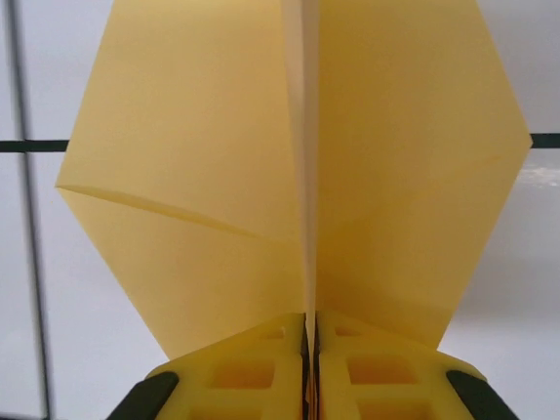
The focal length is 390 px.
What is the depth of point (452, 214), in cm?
10.2
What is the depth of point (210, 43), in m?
0.109
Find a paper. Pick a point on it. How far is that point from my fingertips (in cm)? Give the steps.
Where the fingertips would meet: at (310, 332), depth ≈ 9.3 cm
Paper: at (300, 139), depth ≈ 10.6 cm
Forward = object depth - fingertip depth = 10.6 - 9.3 = 1.3 cm
Right of the fingertips ≈ -0.2 cm
Down from the fingertips ≈ -4.8 cm
Distance = sqrt(forward^2 + right^2 + down^2) = sqrt(1.3^2 + (-0.2)^2 + (-4.8)^2) = 5.0 cm
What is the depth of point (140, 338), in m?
0.127
